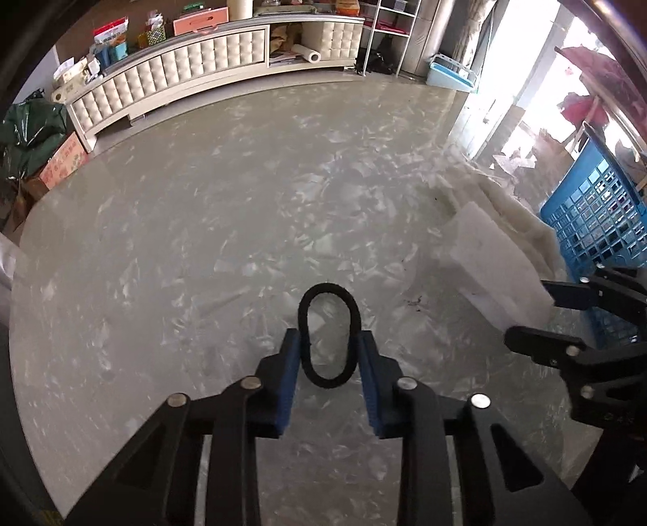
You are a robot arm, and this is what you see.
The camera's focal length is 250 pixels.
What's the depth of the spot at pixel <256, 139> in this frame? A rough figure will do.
Approx. 20 cm
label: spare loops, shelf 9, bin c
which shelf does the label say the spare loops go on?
the label says they go on shelf 9.
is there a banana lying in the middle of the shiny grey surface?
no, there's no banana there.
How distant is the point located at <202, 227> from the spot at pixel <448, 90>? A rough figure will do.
Approx. 49 cm
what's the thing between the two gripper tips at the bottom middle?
it's a black oval loop, like a ring or band.
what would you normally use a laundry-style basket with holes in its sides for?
it's normally used for holding or carrying things like clothes.
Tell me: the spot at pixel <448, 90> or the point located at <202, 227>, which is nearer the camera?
The point located at <202, 227>
